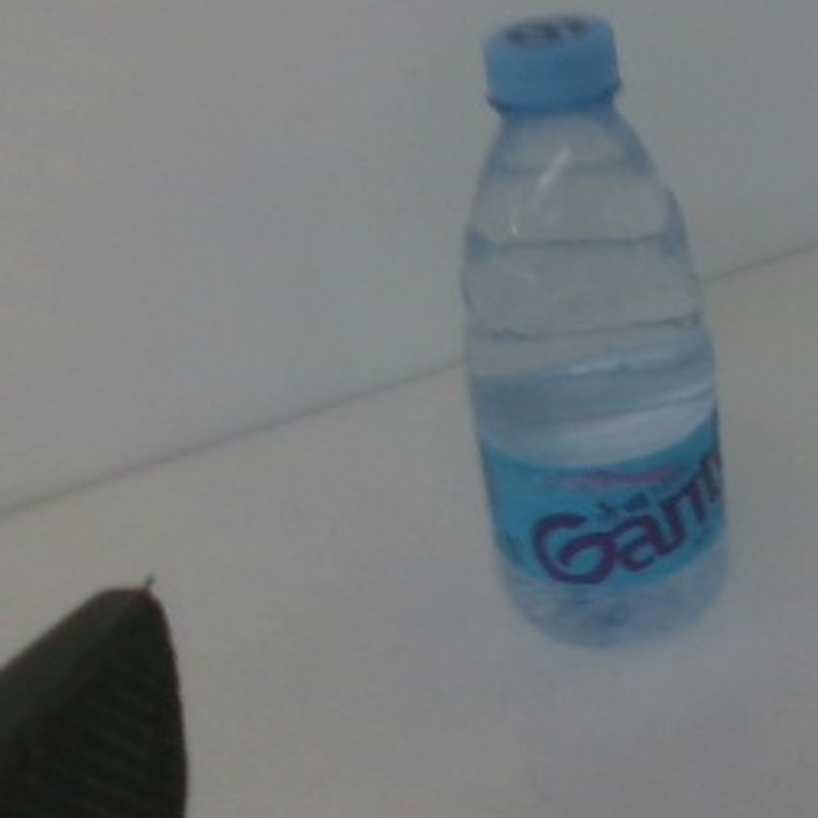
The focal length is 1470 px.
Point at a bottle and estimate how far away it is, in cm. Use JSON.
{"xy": [592, 358], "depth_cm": 36.1}
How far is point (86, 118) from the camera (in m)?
0.462
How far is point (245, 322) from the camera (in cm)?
51.4
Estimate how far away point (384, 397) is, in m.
0.547
